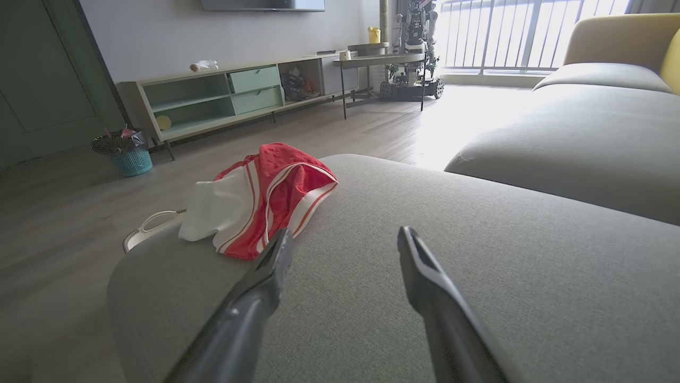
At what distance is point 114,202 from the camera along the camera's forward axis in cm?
135.5

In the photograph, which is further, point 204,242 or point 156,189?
point 156,189

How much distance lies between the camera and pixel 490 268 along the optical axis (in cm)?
24.4

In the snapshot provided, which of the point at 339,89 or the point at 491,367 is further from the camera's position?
the point at 339,89

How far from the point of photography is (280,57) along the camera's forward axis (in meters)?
2.557

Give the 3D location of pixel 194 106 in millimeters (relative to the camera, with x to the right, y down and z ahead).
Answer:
(-1160, -669, 2087)

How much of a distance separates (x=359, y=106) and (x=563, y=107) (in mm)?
2105

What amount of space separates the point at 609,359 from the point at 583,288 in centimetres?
6.3

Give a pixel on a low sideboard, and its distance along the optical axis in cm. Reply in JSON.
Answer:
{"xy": [223, 96], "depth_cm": 199.7}

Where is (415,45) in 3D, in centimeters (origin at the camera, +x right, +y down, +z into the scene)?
(73.3, -141.5, 256.5)

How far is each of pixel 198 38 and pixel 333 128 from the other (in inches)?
49.91

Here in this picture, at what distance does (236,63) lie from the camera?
7.507 feet

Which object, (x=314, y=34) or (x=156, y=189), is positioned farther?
(x=314, y=34)

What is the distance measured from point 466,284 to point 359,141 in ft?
5.370

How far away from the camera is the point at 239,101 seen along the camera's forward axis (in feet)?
6.810

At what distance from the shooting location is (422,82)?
9.049 feet

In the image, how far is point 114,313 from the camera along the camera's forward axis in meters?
0.286

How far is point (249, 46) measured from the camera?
91.41 inches
